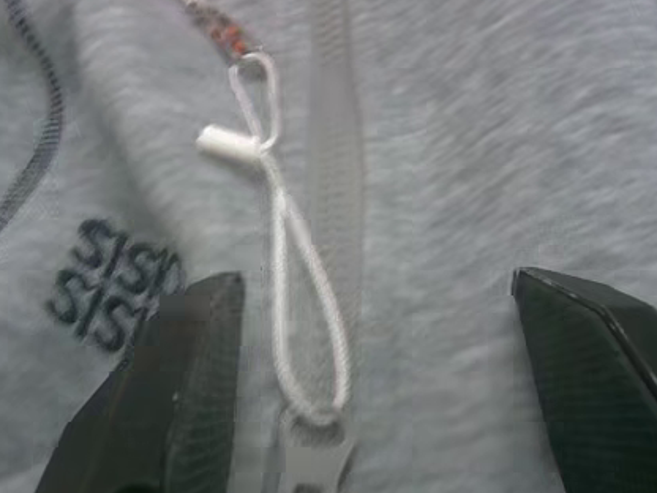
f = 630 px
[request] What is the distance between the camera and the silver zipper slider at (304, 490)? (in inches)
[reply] Approximately 3.7 inches.
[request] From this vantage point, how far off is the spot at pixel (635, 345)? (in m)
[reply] Approximately 0.072 metres.
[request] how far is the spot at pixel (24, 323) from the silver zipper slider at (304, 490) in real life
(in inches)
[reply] Approximately 2.3 inches.
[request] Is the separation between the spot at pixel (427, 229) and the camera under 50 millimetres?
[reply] No.
